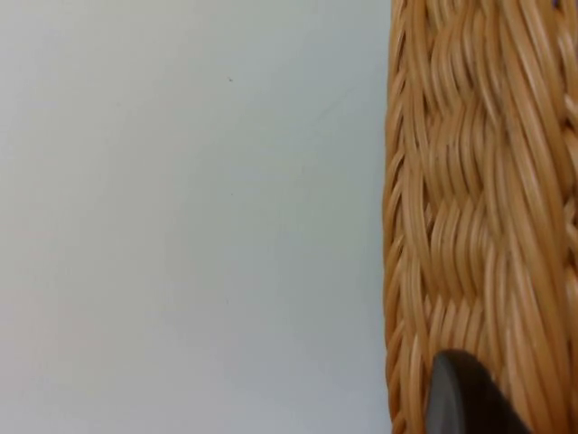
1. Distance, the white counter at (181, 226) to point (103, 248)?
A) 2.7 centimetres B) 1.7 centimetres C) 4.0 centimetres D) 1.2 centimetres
C
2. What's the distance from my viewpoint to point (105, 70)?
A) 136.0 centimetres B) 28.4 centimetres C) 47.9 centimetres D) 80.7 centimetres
B
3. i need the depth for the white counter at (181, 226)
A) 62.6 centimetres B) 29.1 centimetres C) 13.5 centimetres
B
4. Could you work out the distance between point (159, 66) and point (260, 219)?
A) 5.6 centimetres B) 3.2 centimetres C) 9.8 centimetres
C
